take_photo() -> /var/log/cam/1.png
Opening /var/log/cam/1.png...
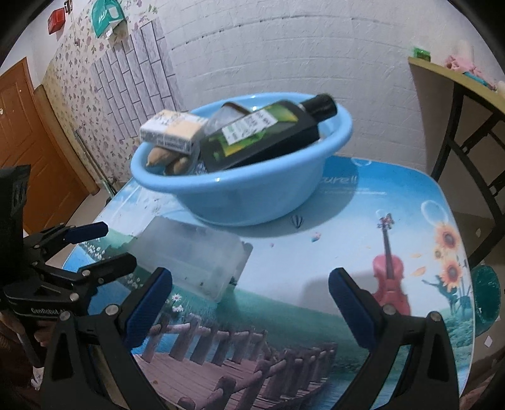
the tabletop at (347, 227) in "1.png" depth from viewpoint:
186 mm
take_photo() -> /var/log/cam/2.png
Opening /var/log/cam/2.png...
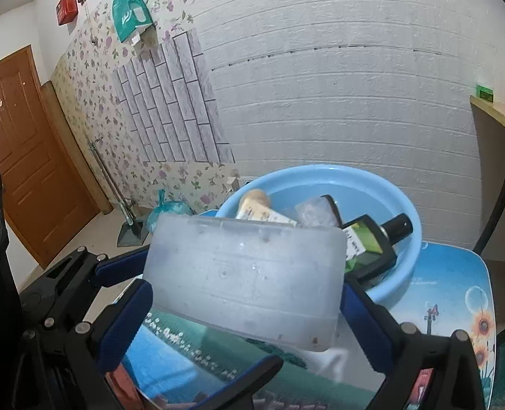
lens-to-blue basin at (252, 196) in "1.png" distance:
155 mm
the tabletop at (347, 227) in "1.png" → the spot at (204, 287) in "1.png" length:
151 mm
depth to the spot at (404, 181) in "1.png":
216 mm
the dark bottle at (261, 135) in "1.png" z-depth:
133 mm
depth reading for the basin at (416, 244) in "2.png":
177 mm
